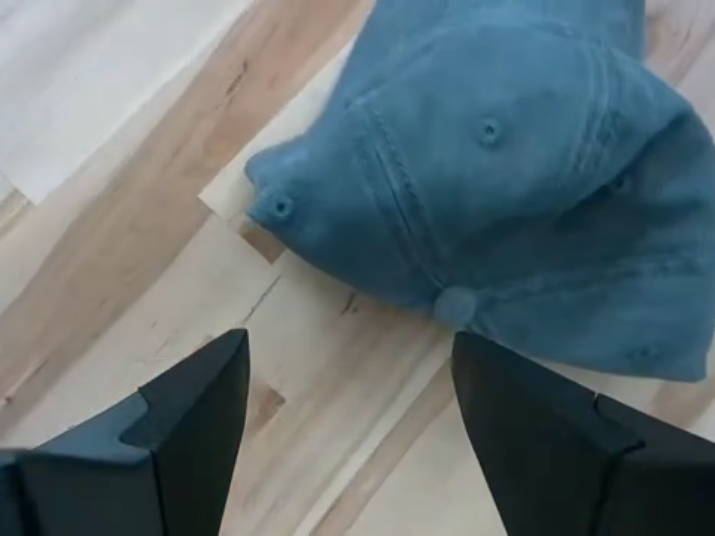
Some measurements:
[request] What lateral offset do the fingertips have to make up to be aligned with the blue hat in centimeters? A rough figure will do. Leave out the unit. Use signs: + is right.
[reply] 5
[request] The blue hat — depth in centimeters? A rough figure will do. Leave out the unit.
[reply] 17
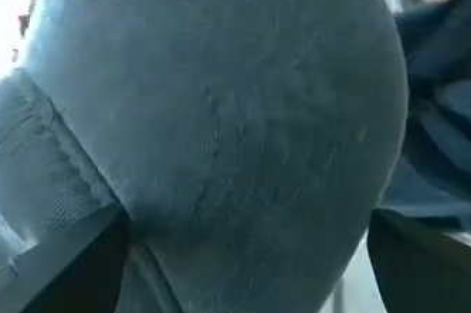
[request] The gray fabric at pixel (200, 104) — depth in centimeters? A rough figure will do. Leave out the unit.
[reply] 11
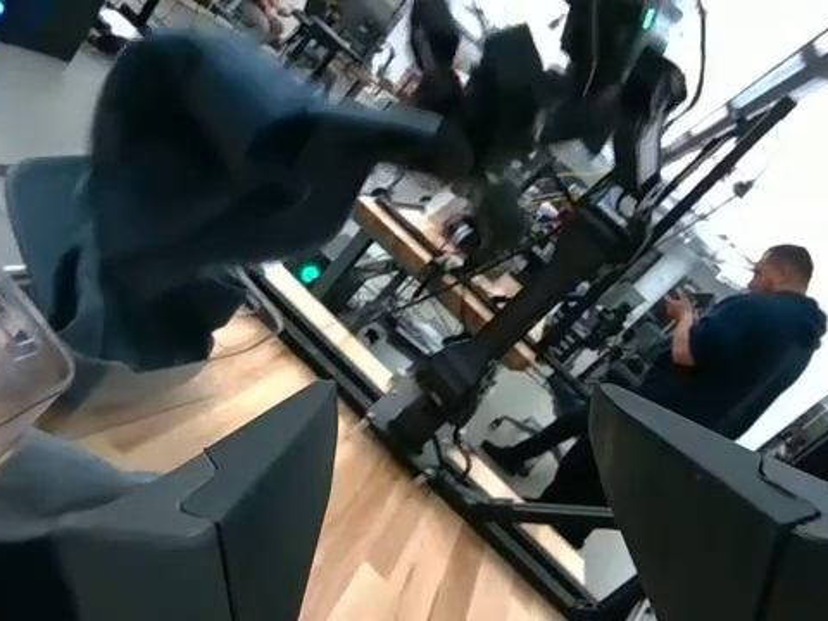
[request] The gray fabric at pixel (50, 482) — depth in centimeters? A rough figure will do. Leave out the unit.
[reply] 37
